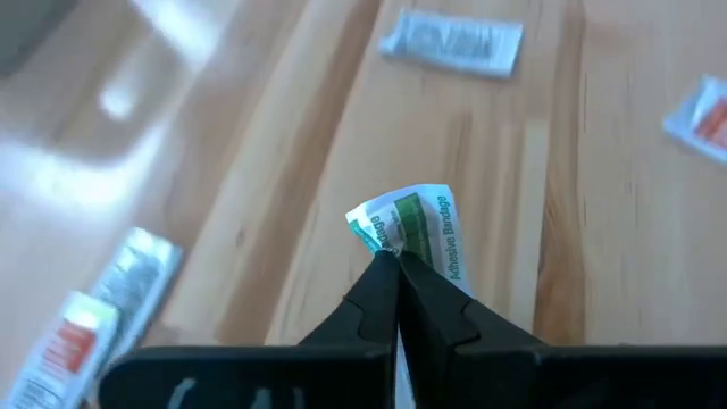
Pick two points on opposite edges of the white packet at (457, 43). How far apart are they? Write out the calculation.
Actual size ≈ 6.3 cm
Opposite edges: (389, 35), (518, 51)
Apparent size = √((518 - 389)² + (51 - 35)²) = 130 px
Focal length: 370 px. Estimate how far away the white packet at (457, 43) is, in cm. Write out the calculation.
Depth = focal length × actual size / apparent size = 370 × 6.3 / 130 = 17.9 cm
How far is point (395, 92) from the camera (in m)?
0.171
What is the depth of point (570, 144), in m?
0.146
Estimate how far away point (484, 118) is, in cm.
15.8
